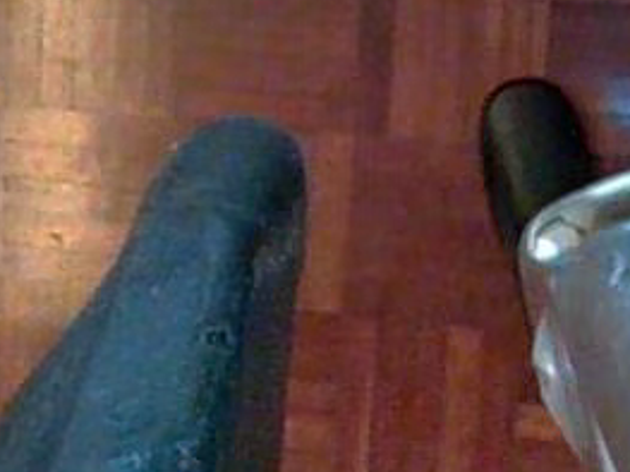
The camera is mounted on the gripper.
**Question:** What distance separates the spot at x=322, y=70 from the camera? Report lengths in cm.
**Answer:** 68.1

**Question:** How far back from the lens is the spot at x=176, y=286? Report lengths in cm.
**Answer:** 7.0

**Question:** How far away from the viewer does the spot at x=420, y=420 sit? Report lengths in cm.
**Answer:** 72.1

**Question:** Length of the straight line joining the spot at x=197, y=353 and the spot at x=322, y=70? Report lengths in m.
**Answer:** 0.628

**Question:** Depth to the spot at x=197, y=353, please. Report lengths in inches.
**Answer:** 2.6

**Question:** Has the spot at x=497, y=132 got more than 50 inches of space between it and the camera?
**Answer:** nope

